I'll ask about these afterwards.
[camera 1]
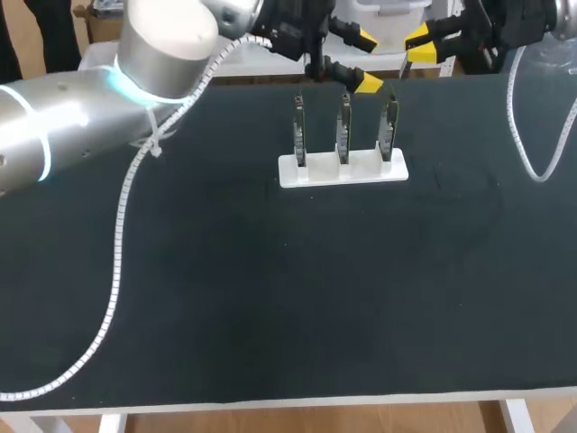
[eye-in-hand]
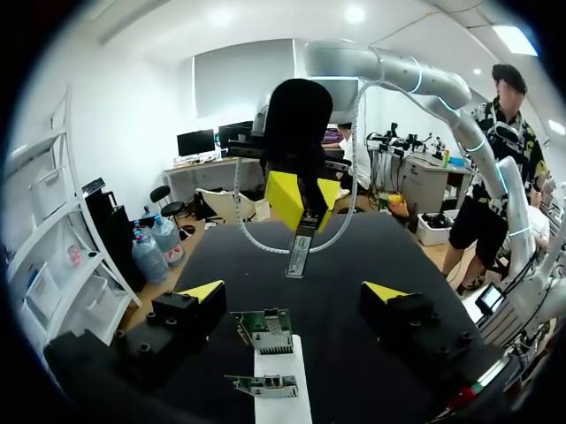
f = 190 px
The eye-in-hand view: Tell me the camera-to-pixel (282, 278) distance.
0.41 metres
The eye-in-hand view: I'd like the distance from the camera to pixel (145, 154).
1.69 metres
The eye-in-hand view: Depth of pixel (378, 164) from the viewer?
2.34 metres
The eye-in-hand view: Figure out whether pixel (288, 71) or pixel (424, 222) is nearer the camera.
pixel (424, 222)
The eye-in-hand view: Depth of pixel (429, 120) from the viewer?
2.21 metres
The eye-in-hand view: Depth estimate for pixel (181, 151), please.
2.34 metres
